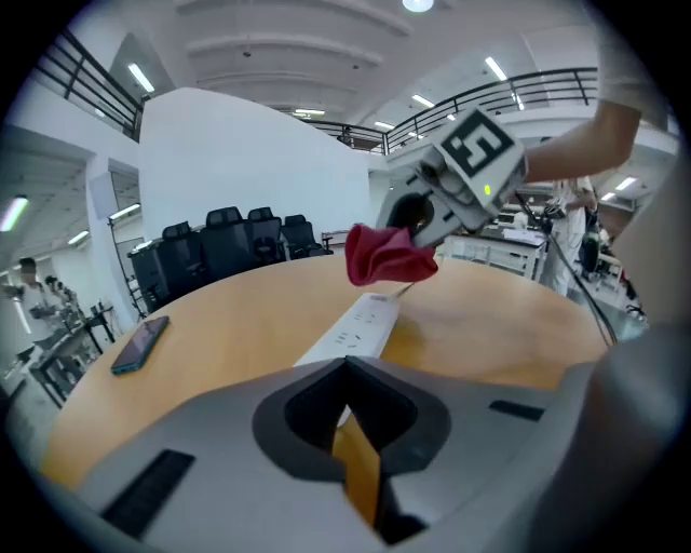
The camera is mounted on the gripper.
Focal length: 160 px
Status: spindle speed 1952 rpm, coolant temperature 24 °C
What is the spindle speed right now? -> The spindle speed is 1952 rpm.
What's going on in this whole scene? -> Someone's arm is at a gripper with a square black-and-white marker, which holds a red cloth above a light wooden table. A white power strip and a phone rest on the table, and another gripper's jaws are in the foreground. Behind the table are black office chairs, a tall white partition, and people among work tables in a large room with an upper railing.
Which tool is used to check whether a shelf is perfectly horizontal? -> A spirit level
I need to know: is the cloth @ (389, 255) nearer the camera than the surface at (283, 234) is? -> yes
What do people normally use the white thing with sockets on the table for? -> It is used to plug several electrical devices into one power outlet.
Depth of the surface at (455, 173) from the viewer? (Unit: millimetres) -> Roughly 135 mm.
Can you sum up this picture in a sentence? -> A hand-held gripper holds a red cloth over a round wooden table with a white power strip and a phone on it, inside a large bright room.
